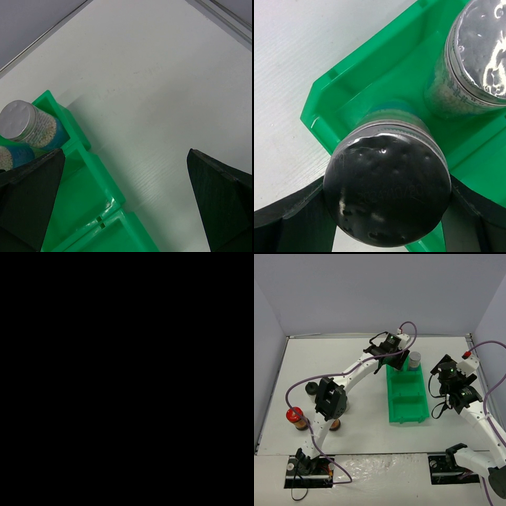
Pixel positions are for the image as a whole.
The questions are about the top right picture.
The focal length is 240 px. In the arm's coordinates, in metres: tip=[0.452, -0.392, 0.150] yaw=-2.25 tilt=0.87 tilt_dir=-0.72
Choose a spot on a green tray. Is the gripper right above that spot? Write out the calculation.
Green tray: at (358, 71)
Where the gripper would land: (390, 175)
Error right in the image ≈ -0.026 m
Error up in the image ≈ 0.080 m
Image right, in the arm's axes = (cos(yaw), sin(yaw)) = (cos(-2.25), sin(-2.25)) = (-0.628, -0.778)
Image up, in the arm's axes = (-sin(yaw), cos(yaw)) = (0.778, -0.628)
Move = error right × image right + error up × image up = -0.026 × (-0.628, -0.778) + 0.080 × (0.778, -0.628) = (0.079, -0.030) m
New position = tip + move = (0.452, -0.392) + (0.079, -0.030) = (0.531, -0.422) m
Distance to move = √(0.079² + (-0.030)²) = 0.085 m
Lined up (within 0.02 m)? 0.085 ≥ 0.02, so no
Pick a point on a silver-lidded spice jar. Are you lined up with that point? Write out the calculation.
Silver-lidded spice jar: at (387, 181)
Where the gripper would land: (390, 175)
Error right in the image ≈ -0.003 m
Error up in the image ≈ 0.003 m
Image right, in the arm's axes = (cos(yaw), sin(yaw)) = (cos(-2.25), sin(-2.25)) = (-0.628, -0.778)
Image up, in the arm's axes = (-sin(yaw), cos(yaw)) = (0.778, -0.628)
Move = error right × image right + error up × image up = -0.003 × (-0.628, -0.778) + 0.003 × (0.778, -0.628) = (0.004, 0.000) m
New position = tip + move = (0.452, -0.392) + (0.004, 0.000) = (0.456, -0.392) m
Distance to move = √(0.004² + 0.000²) = 0.004 m
Lined up (within 0.02 m)? 0.004 < 0.02, so yes
